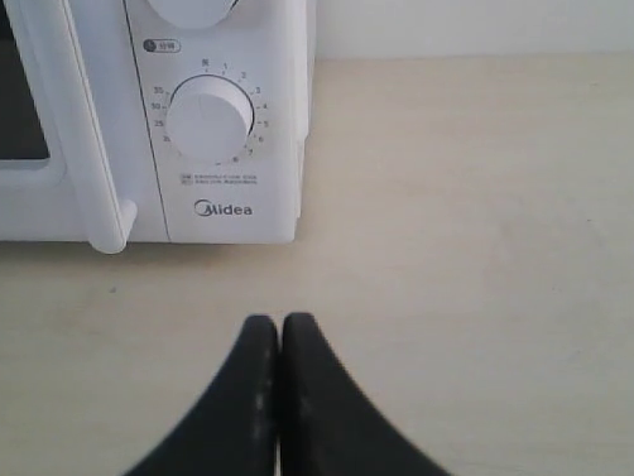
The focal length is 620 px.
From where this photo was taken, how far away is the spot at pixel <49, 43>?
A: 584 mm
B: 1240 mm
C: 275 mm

C: 275 mm

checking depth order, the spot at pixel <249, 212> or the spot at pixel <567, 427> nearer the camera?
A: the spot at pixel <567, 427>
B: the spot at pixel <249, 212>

A: the spot at pixel <567, 427>

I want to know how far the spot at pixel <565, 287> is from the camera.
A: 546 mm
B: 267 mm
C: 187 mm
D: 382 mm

D: 382 mm

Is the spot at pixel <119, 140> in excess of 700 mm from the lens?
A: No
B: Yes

A: No

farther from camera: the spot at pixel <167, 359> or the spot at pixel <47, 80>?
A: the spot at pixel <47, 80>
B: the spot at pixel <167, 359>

B: the spot at pixel <167, 359>

